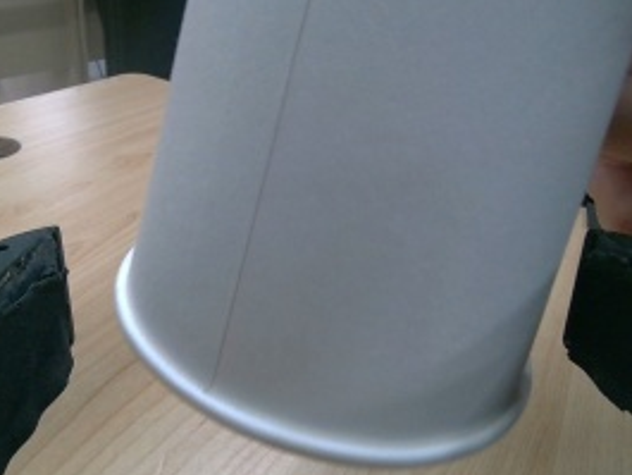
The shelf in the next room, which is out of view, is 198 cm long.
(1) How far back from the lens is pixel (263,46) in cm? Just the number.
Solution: 7.5
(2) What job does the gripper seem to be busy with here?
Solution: Handling a paper cup
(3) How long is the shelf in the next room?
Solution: The shelf in the next room is 198 cm long.
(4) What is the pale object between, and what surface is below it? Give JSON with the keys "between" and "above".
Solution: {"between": "two dark gripper fingers", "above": "wooden table"}
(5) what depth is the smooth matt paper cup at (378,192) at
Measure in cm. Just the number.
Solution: 7.7
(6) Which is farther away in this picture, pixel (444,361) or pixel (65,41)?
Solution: pixel (65,41)
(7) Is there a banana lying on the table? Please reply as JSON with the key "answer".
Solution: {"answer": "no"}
